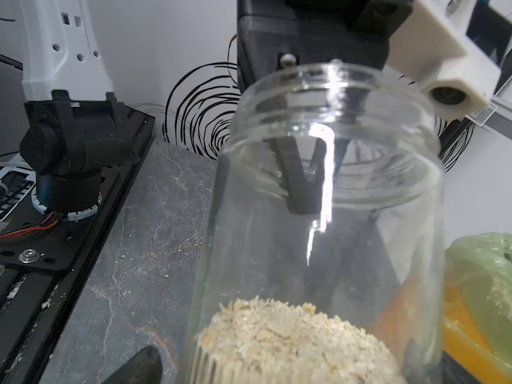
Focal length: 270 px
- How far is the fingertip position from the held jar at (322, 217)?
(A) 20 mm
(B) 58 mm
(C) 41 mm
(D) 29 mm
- B
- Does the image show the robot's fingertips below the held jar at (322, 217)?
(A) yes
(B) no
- A
